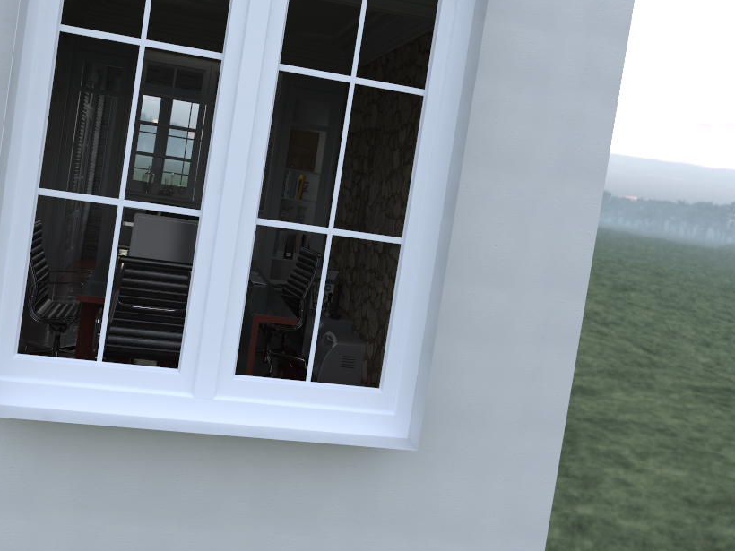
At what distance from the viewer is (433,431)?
3.16m

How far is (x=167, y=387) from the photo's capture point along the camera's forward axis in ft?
9.08

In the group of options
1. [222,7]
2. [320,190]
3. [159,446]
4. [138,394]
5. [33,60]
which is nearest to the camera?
[33,60]

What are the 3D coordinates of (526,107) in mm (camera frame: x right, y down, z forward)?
(616, -653, 3062)

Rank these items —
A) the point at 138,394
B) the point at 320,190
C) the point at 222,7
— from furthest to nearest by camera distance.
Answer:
the point at 320,190 > the point at 222,7 > the point at 138,394

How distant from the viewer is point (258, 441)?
9.84 feet

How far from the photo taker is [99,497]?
289 cm

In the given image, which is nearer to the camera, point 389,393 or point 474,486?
point 389,393

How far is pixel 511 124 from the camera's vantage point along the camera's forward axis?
3.06m

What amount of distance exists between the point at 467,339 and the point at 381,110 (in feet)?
13.2

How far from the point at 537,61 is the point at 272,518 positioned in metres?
2.02

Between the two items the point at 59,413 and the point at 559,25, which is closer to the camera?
the point at 59,413

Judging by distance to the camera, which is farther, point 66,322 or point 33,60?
point 66,322

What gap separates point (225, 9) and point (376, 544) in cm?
523

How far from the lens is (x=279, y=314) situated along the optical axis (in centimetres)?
493

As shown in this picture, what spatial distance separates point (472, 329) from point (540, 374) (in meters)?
0.35

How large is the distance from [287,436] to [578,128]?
162cm

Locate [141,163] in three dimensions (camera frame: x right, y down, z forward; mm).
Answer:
(-2415, -1193, 8333)

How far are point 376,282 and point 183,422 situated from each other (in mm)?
3585

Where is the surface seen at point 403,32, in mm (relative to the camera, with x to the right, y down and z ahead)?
(288, -1917, 6172)

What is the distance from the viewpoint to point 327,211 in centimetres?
849

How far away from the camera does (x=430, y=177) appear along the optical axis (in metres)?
2.88

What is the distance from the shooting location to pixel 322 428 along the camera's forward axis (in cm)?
291
